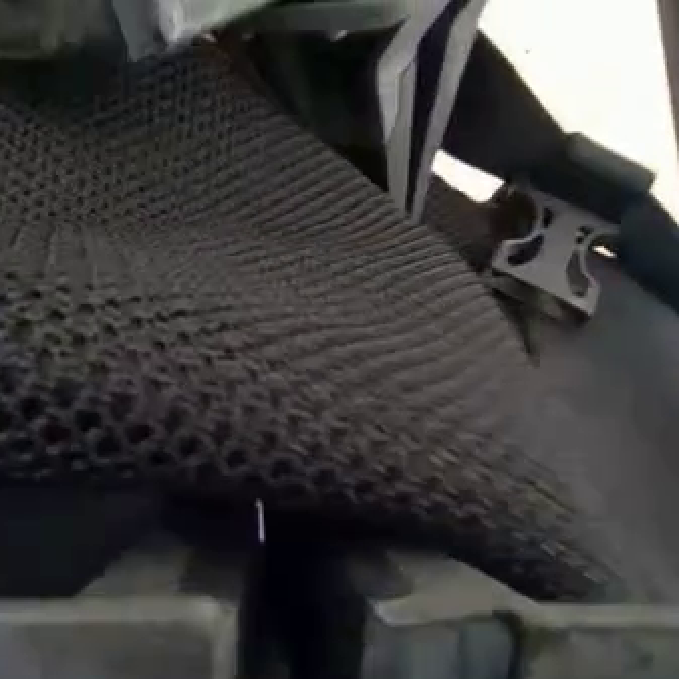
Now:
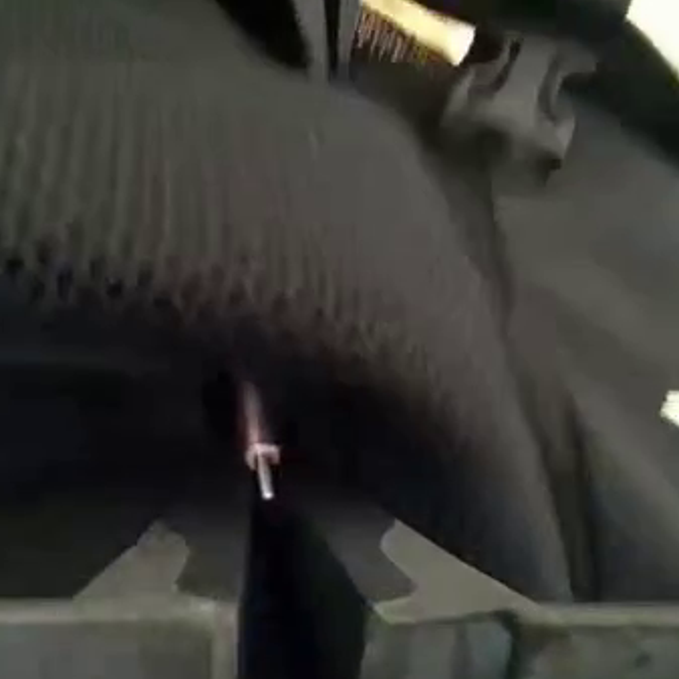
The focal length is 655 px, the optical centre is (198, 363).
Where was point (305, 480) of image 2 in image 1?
on the gripper
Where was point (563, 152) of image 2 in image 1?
[592, 309]
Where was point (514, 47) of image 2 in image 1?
[547, 214]
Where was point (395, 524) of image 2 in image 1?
on the gripper
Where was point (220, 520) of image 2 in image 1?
on the gripper
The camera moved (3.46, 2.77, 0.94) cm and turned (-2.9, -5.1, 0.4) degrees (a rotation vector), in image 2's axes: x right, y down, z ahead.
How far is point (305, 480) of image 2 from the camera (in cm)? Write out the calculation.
In image 1: it moves with the camera, so can't triangulate
Estimated depth: about 8.7 cm
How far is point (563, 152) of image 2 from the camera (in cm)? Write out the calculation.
In image 1: (592, 309)
Lens distortion: small
Without the rotation = (592, 309) rotated by (2.9, 5.1, -0.4) degrees = (678, 268)
Shift in y = 268 - 152 = 116 px
Pixels from centre = 268 - 363 = -95 px
Depth = (focal length * move down - pixels from centre * move ahead) / shift = (655 * 2.77 - (-95) * 0.94) / 116 = (1814.35 - (-89.3)) / 116 = 1903.65 / 116 = 16.4 cm
